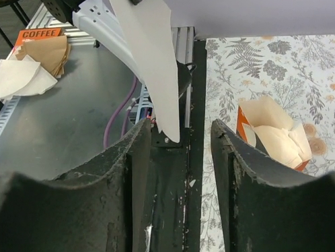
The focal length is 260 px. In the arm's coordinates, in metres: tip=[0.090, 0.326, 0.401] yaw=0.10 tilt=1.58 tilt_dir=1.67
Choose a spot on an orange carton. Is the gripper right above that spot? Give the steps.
Orange carton: at (272, 133)
Spot straight below the gripper: (202, 250)
Offset right in the picture: about 0.137 m
Offset up in the picture: about 0.163 m
Picture right, in the arm's axes = (cos(yaw), sin(yaw)) = (cos(0.10), sin(0.10)) = (0.995, 0.100)
Picture up, in the arm's axes = (-sin(yaw), cos(yaw)) = (-0.100, 0.995)
Move = offset right * picture right + offset up * picture up = 0.137 * (0.995, 0.100) + 0.163 * (-0.100, 0.995) = (0.120, 0.176) m
Target = tip + move = (0.090, 0.326) + (0.120, 0.176) = (0.210, 0.502) m
Distance to move = sqrt(0.120^2 + 0.176^2) = 0.213 m
Lined up (within 0.02 m)? 0.213 >= 0.02, so no
